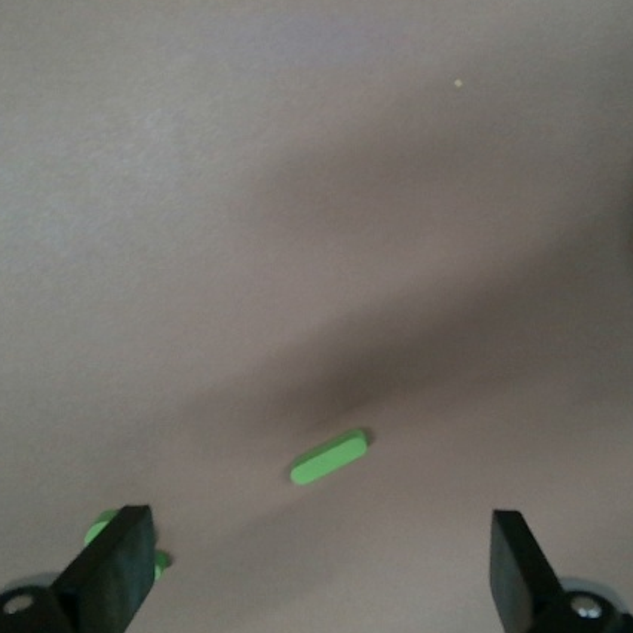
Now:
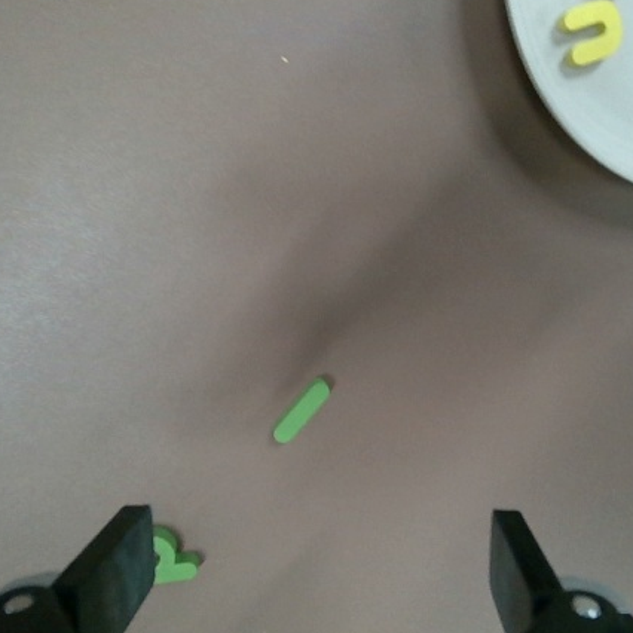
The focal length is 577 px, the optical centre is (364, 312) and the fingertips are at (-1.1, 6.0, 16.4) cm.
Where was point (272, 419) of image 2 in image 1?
[292, 458]
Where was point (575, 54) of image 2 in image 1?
out of view
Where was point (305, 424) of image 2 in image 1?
[329, 472]
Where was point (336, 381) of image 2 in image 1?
[377, 439]
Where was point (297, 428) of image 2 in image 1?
[320, 474]
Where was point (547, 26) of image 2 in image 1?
out of view
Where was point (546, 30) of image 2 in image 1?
out of view
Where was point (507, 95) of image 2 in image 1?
out of view
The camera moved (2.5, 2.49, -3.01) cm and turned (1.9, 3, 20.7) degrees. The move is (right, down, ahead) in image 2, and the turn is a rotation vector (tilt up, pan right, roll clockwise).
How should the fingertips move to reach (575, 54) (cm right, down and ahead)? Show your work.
Match in image 1: out of view, so can't triangulate
Estimated depth ≈ 23.8 cm
Right of the camera ≈ 8.8 cm
Down from the camera ≈ -10.8 cm
From the fingertips = (right, down, depth) - fingertips = (8.8, -10.8, 23.8) - (-1.1, 6.0, 16.4) = (9.9, -16.8, 7.4) cm
Is that point where the fingertips would close? no
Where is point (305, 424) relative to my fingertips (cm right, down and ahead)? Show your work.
Match in image 1: (329, 472)
Lens distortion: small
Corrected for the turn = (329, 472) rotated by (-1.9, -3, -20.7) degrees = (362, 500)
Shift in y = 500 - 424 = 76 px
Pixels from centre = 500 - 312 = 188 px
Depth = (focal length * move down - pixels from centre * move ahead) / shift = (577 * 2.49 - 188 * (-3.01)) / 76 = (1436.73 - (-565.88)) / 76 = 2002.61 / 76 = 26.4 cm
Right of the camera = (x - centre x) * depth / focal length = (305 - 364) * 26.4 / 577 = -2.7 cm
Down from the camera = (y - centre y) * depth / focal length = (424 - 312) * 26.4 / 577 = 5.1 cm
From the fingertips = (right, down, depth) - fingertips = (-2.7, 5.1, 26.4) - (-1.1, 6.0, 16.4) = (-1.6, -0.9, 10.0) cm
Is that point where the fingertips would close? no
